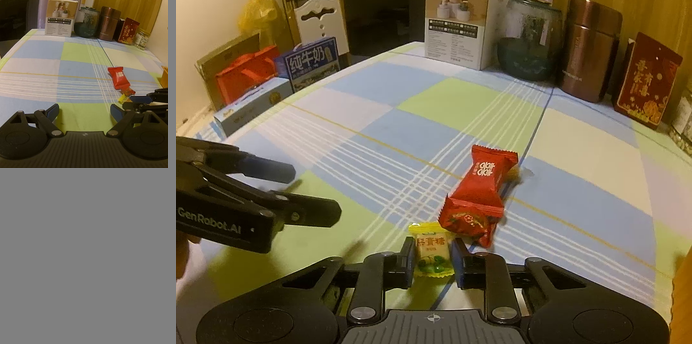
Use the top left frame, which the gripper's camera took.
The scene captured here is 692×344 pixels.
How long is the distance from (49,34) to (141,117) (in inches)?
18.89

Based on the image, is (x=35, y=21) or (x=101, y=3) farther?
(x=35, y=21)

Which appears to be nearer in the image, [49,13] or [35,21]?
[49,13]

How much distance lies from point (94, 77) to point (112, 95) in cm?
7.1

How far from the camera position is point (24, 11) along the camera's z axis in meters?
0.400

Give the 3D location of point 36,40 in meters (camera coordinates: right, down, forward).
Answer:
(-0.204, -0.184, 0.348)

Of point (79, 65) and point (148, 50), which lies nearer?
point (79, 65)

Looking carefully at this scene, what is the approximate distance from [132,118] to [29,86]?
198mm

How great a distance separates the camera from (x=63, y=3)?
0.301 m

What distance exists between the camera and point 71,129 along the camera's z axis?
14.6cm

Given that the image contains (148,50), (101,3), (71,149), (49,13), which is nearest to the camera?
(71,149)

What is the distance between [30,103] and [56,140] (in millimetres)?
138

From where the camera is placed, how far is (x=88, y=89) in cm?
21.8

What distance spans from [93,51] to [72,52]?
89 mm

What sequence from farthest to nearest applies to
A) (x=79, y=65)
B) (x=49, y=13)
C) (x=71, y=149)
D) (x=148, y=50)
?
1. (x=148, y=50)
2. (x=49, y=13)
3. (x=79, y=65)
4. (x=71, y=149)

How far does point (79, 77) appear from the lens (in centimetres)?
24.0

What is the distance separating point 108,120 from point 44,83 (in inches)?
6.11

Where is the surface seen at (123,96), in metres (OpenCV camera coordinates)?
(0.092, 0.029, 0.211)

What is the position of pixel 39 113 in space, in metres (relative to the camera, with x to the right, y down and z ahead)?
(-0.046, 0.030, 0.089)

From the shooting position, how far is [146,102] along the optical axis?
0.175 meters

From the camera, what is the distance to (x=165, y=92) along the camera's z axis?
0.152 meters

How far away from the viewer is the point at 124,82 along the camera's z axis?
0.771ft

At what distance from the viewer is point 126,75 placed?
0.292m
